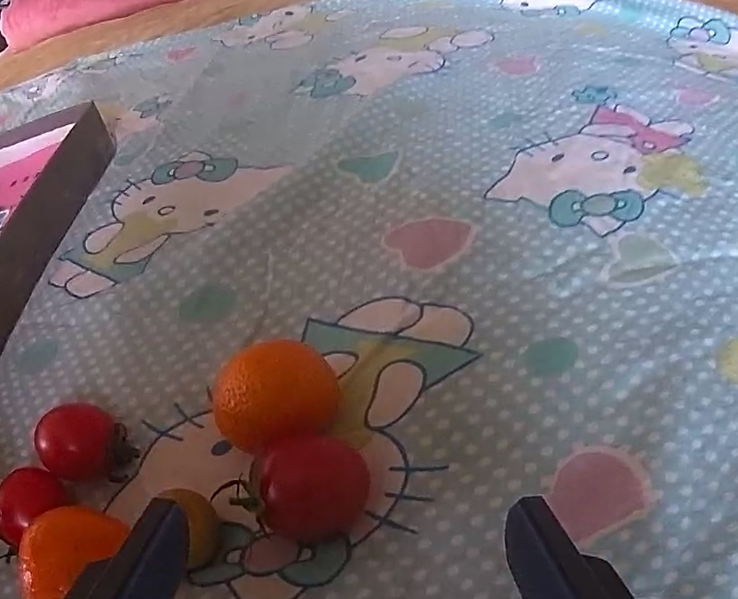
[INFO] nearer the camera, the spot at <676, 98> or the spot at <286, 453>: the spot at <286, 453>
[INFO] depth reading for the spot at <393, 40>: 366 mm
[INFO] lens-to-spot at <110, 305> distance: 219 mm
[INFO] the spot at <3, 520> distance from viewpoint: 140 mm
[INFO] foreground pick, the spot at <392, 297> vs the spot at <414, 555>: the spot at <414, 555>
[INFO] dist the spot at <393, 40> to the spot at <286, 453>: 326 mm
